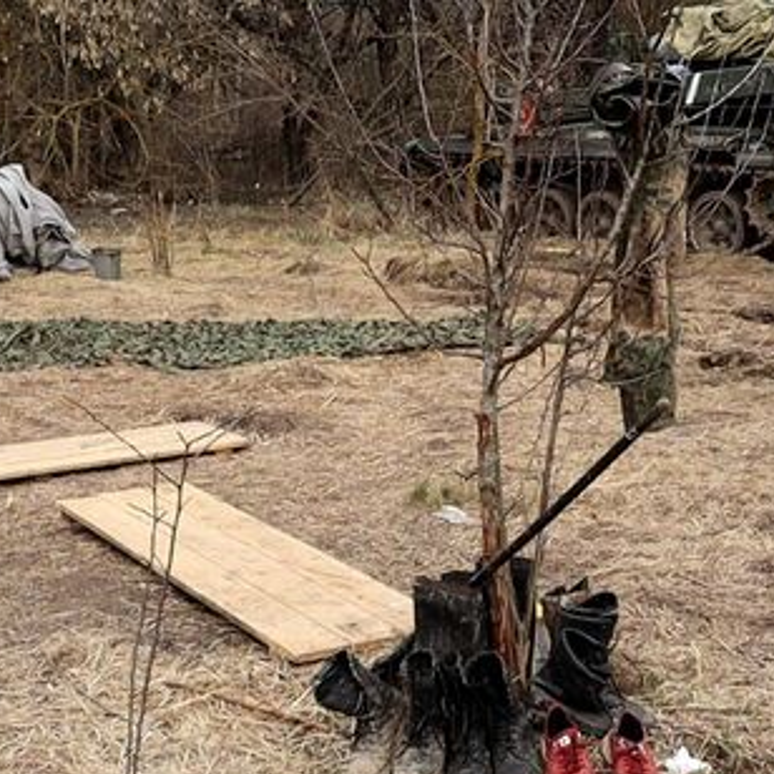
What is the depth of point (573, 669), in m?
3.44
